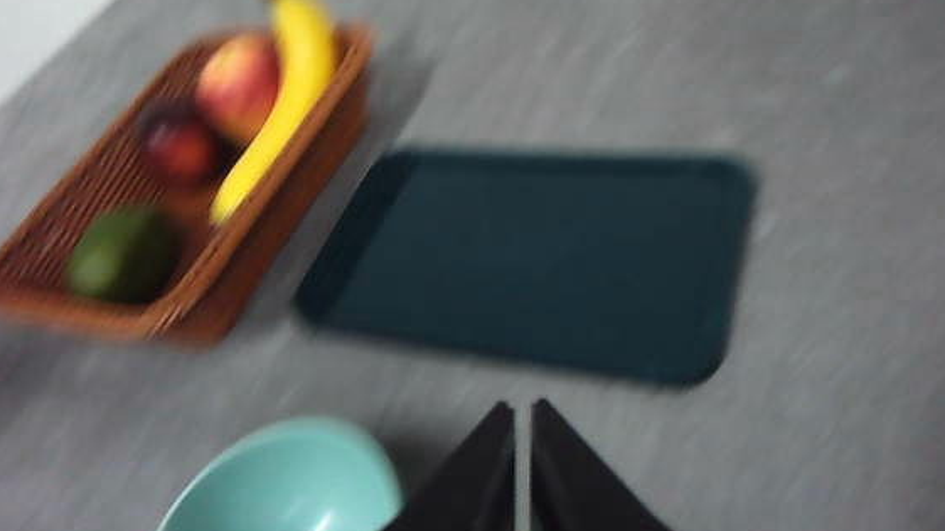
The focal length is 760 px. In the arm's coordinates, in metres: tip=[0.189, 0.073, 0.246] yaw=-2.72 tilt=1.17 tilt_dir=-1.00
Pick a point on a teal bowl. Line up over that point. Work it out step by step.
Teal bowl: at (266, 521)
Where the gripper would land: below the picture
Gap right in the picture ≈ -0.202 m
Gap up in the picture ≈ 0.100 m
Picture right, in the arm's axes = (cos(yaw), sin(yaw)) = (cos(-2.72), sin(-2.72)) = (-0.912, -0.409)
Picture up, in the arm's axes = (-sin(yaw), cos(yaw)) = (0.409, -0.912)
Move = gap right * picture right + gap up * picture up = -0.202 * (-0.912, -0.409) + 0.100 * (0.409, -0.912) = (0.225, -0.009) m
Goal = tip + move = (0.189, 0.073) + (0.225, -0.009) = (0.414, 0.064) m
Length of the move = sqrt(0.225^2 + (-0.009)^2) = 0.225 m
Lined up before the move (within 0.02 m)? 0.225 >= 0.02, so no
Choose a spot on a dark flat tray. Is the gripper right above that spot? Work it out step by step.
Dark flat tray: at (539, 258)
Where the gripper would land: below the picture
Gap right in the picture ≈ -0.062 m
Gap up in the picture ≈ 0.249 m
Picture right, in the arm's axes = (cos(yaw), sin(yaw)) = (cos(-2.72), sin(-2.72)) = (-0.912, -0.409)
Picture up, in the arm's axes = (-sin(yaw), cos(yaw)) = (0.409, -0.912)
Move = gap right * picture right + gap up * picture up = -0.062 * (-0.912, -0.409) + 0.249 * (0.409, -0.912) = (0.158, -0.202) m
Goal = tip + move = (0.189, 0.073) + (0.158, -0.202) = (0.347, -0.129) m
Length of the move = sqrt(0.158^2 + (-0.202)^2) = 0.256 m
Lined up (within 0.02 m)? 0.256 >= 0.02, so no
